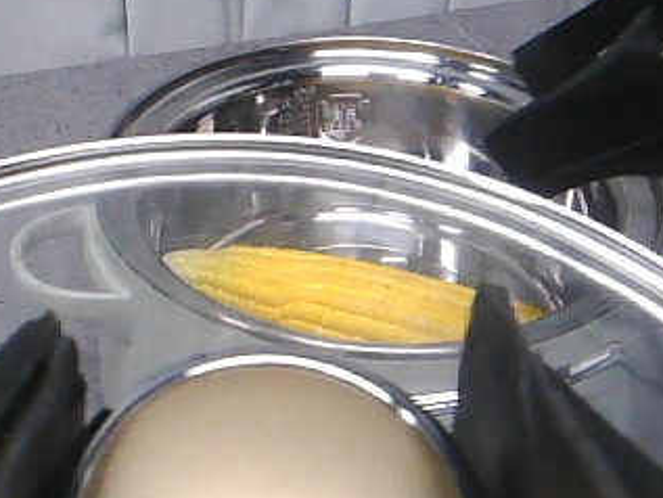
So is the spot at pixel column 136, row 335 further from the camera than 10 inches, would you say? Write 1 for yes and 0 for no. 1
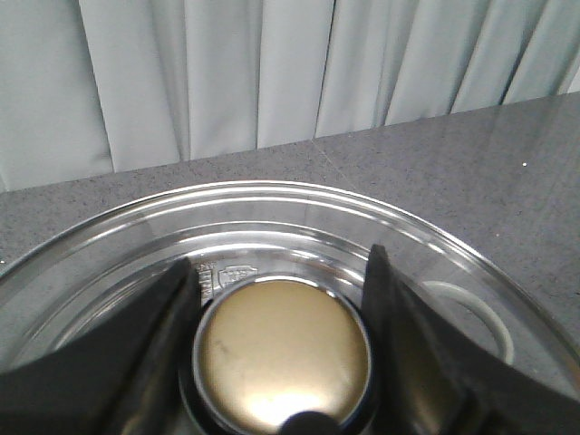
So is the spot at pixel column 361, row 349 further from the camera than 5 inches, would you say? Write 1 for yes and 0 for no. 0
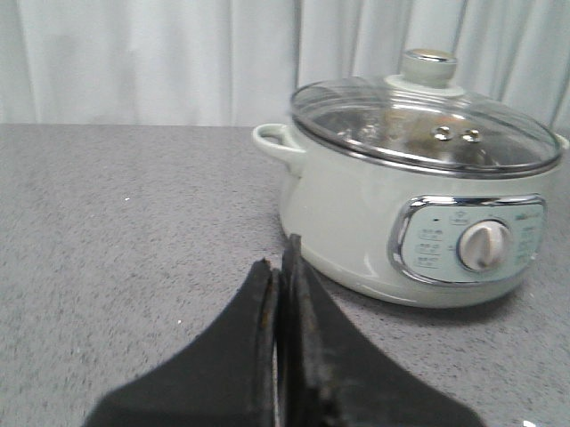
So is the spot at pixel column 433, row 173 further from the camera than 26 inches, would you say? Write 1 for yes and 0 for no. 0
